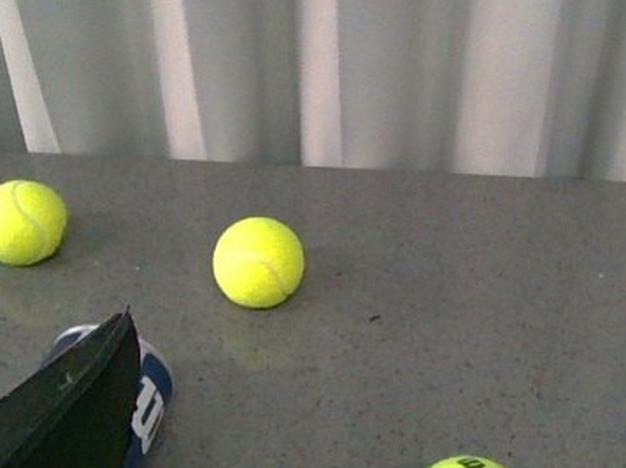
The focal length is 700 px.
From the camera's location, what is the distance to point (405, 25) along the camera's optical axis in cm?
64.3

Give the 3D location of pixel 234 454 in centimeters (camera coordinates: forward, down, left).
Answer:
(43.4, 13.2, 4.7)

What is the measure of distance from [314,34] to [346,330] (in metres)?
0.291

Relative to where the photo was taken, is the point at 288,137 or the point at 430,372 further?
the point at 288,137

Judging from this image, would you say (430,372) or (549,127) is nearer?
(430,372)

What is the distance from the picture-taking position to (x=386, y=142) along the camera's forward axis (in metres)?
0.716

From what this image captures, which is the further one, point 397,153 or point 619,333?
point 397,153

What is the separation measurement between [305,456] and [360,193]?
1.031 feet

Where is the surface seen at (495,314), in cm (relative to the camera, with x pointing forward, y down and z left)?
(53.2, 6.2, -14.0)

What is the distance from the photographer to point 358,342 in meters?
0.511

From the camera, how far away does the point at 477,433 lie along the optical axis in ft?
1.445

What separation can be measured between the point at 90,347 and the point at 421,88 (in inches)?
24.61

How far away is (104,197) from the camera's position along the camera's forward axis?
0.689m

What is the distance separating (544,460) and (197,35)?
1.551 ft

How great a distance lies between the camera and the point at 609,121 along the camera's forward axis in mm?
692

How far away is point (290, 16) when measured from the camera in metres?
0.658

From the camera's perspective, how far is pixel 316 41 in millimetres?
654

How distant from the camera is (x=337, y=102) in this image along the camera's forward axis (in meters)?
0.682

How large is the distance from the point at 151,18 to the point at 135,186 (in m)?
0.165

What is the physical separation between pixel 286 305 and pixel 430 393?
13.5 cm

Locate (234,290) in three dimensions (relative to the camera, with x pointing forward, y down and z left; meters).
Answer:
(0.520, 0.040, 0.057)
